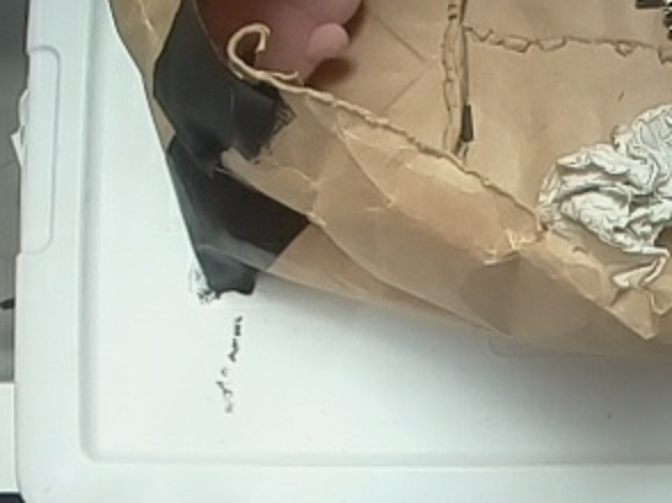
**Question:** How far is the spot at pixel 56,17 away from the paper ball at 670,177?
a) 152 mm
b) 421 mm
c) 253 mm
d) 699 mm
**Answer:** c) 253 mm

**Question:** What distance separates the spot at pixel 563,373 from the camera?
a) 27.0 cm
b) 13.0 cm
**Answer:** a) 27.0 cm

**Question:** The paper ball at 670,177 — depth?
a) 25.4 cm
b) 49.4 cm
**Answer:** a) 25.4 cm

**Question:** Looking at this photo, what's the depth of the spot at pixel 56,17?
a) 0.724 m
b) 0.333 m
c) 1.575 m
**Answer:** b) 0.333 m

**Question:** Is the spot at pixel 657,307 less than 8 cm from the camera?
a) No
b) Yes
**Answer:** a) No

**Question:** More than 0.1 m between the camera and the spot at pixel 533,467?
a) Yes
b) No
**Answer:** a) Yes

